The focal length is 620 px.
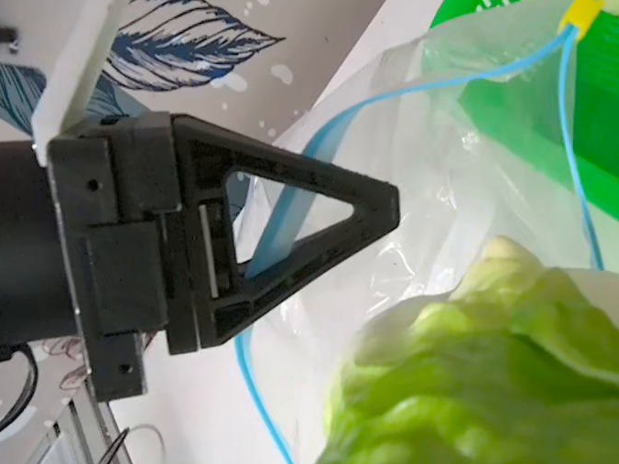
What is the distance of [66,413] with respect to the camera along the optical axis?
76.0cm

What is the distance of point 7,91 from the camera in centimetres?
62.8

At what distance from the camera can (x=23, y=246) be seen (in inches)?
7.30

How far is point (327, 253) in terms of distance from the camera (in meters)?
0.22

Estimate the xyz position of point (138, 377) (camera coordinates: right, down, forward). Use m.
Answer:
(-0.044, 0.037, 0.174)

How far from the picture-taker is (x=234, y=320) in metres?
0.21

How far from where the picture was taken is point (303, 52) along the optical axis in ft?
2.40

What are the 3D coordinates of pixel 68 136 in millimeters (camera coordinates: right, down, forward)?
(-57, -21, 168)

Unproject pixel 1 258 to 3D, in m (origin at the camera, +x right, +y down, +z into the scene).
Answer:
(-0.080, 0.008, 0.185)

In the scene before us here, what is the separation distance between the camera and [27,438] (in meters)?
0.76

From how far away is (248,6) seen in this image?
0.69 m

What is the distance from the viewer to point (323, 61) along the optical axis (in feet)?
2.45
